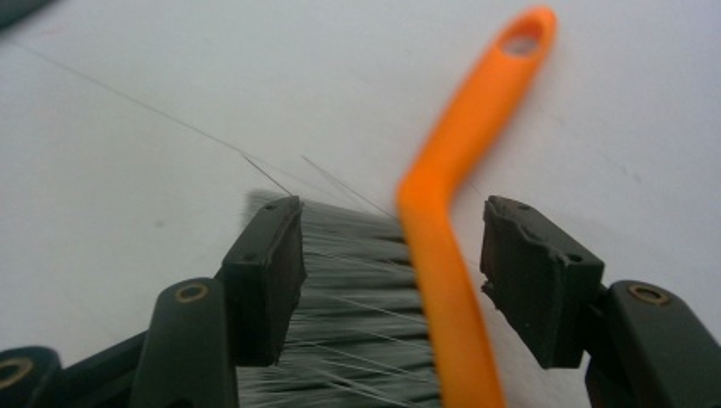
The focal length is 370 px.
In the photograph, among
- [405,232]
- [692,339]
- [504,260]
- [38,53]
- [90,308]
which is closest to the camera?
[692,339]

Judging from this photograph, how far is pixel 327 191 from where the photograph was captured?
0.516ft

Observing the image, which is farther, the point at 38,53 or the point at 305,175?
the point at 38,53

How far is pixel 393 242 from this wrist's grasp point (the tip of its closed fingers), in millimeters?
20

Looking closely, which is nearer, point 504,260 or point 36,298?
point 504,260

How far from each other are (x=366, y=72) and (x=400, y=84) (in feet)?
0.065

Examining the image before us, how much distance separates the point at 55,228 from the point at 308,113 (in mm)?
135

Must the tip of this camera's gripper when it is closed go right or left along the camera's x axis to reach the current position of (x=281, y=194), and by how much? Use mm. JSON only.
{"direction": "left", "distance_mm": 43}

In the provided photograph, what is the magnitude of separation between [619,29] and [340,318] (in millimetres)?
176

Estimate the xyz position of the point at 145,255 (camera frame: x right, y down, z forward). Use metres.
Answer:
(-0.094, 0.023, 0.161)

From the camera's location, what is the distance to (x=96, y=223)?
174 mm

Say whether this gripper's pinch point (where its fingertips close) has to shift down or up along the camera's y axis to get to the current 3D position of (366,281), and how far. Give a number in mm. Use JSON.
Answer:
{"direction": "down", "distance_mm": 19}

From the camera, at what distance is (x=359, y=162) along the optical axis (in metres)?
0.161

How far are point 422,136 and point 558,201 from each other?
0.060m

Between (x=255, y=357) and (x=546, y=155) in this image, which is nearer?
(x=255, y=357)

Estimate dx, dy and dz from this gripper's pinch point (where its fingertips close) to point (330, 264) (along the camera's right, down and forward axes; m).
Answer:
(-0.019, 0.014, 0.016)

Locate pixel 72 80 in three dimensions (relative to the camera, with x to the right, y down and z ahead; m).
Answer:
(-0.180, -0.077, 0.230)

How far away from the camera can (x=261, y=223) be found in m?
0.083

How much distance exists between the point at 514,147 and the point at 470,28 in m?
0.074

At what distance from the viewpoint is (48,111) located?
0.723 feet

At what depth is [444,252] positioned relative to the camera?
0.115m

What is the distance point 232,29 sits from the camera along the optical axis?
221 mm

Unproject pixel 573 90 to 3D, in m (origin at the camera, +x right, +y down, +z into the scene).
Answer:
(0.091, -0.048, 0.156)

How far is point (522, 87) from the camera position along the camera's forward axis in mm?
157

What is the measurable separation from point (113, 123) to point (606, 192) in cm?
24.1

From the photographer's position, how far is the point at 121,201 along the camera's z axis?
6.98 inches

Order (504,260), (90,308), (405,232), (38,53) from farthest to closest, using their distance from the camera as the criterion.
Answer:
(38,53) → (90,308) → (405,232) → (504,260)
